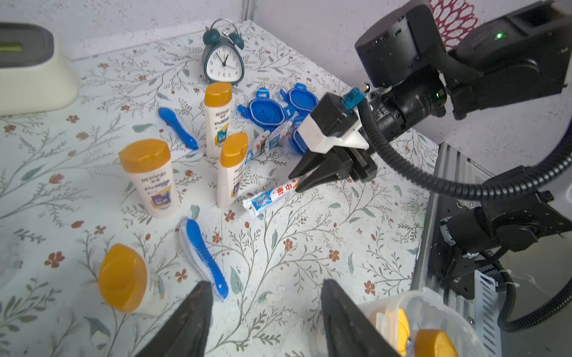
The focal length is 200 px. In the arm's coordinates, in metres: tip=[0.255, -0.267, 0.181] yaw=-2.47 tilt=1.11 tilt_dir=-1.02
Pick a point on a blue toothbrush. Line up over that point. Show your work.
Blue toothbrush: at (202, 253)
Spot straight below the gripper: (238, 315)
Offset right in the picture ≈ -0.050 m
Offset up in the picture ≈ 0.059 m
Picture right, in the arm's axes = (cos(yaw), sin(yaw)) = (cos(-2.47), sin(-2.47)) = (-0.783, -0.622)
Picture up, in the arm's axes = (-sin(yaw), cos(yaw)) = (0.622, -0.783)
Move = offset right × picture right + offset up × picture up = -0.050 × (-0.783, -0.622) + 0.059 × (0.622, -0.783) = (0.076, -0.015) m
New position = tip + move = (0.255, -0.267) + (0.076, -0.015) = (0.331, -0.282) m
Length of the move = √(0.076² + (-0.015)²) = 0.077 m
Lined up before the move (within 0.02 m)? 0.077 ≥ 0.02, so no
